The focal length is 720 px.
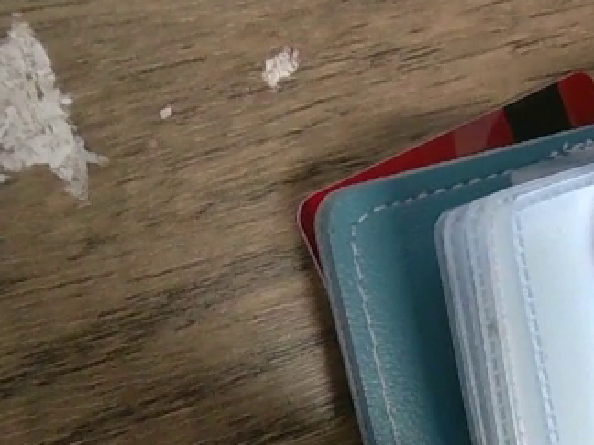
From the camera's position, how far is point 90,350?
0.085m

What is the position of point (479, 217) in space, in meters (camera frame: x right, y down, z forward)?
(0.020, -0.001, 0.079)

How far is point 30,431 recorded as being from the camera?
0.082 m

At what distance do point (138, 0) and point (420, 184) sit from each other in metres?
0.039

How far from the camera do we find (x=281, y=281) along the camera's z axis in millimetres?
93

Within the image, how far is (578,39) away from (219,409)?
77mm

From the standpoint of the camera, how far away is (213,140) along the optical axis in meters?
0.090

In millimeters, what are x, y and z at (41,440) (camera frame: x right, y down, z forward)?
(-29, 25, 83)

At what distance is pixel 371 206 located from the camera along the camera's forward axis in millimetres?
87

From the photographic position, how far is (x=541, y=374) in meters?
0.080

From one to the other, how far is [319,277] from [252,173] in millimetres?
16

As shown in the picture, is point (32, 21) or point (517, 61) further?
point (517, 61)

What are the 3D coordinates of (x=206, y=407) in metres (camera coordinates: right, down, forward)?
(-0.011, 0.023, 0.089)

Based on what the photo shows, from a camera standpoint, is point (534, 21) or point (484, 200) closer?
point (484, 200)

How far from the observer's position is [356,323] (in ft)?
0.283

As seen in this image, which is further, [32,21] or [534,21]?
[534,21]

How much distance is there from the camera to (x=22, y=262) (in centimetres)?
8.2

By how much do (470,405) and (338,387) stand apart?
0.065ft

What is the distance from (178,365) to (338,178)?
0.031m

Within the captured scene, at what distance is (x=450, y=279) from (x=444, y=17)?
4.0 centimetres

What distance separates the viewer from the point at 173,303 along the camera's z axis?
0.088 m
